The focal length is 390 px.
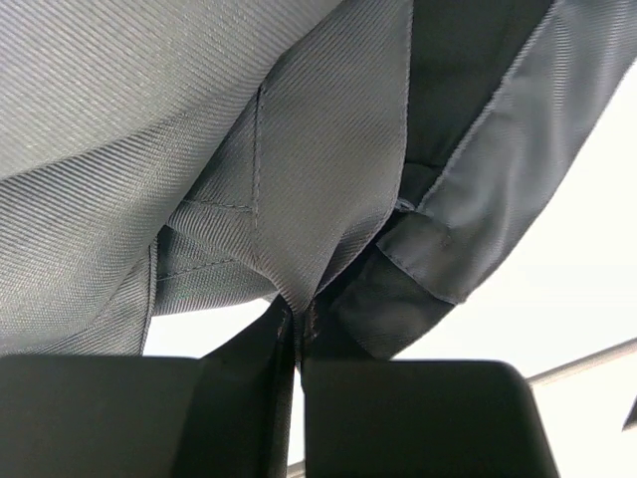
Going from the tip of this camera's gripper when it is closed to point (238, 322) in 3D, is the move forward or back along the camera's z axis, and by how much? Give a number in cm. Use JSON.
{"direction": "forward", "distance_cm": 4.1}

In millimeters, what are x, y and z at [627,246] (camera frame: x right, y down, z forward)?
(184, 2, 230)

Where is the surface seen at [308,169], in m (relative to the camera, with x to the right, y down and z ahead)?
(-0.003, -0.020, 0.109)

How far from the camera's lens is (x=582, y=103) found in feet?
0.445

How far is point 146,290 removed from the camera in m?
0.117

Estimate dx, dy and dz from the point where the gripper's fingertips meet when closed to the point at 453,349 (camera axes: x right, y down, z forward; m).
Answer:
(0.090, 0.049, 0.092)

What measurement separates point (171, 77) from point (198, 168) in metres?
0.027

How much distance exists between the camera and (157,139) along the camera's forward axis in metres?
0.087

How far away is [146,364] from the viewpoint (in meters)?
0.034

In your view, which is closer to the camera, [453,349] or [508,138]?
[508,138]

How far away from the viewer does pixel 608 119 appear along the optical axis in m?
0.179

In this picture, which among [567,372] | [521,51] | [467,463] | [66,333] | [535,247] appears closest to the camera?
[467,463]

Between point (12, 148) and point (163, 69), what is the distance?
1.25 inches

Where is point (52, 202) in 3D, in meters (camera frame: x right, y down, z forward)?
(-0.058, -0.009, 0.084)

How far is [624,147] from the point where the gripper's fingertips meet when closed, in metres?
0.174

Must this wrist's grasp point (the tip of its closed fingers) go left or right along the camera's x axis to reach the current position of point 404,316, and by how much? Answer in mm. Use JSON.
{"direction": "right", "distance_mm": 38}

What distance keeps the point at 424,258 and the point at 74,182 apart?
11.3cm

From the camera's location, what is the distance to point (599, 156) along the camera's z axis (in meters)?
0.189

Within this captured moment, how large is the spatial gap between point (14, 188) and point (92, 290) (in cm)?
3.1

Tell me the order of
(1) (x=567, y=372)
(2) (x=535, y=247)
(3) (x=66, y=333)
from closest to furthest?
(3) (x=66, y=333)
(2) (x=535, y=247)
(1) (x=567, y=372)

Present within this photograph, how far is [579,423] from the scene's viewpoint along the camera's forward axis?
326 mm

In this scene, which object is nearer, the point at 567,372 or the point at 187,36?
the point at 187,36

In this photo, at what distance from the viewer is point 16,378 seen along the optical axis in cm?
3.3

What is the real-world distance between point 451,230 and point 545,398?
22.4 centimetres

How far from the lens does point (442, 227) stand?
0.145 meters

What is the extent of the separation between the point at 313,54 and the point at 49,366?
3.61 inches

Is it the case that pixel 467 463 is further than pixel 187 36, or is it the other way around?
pixel 187 36
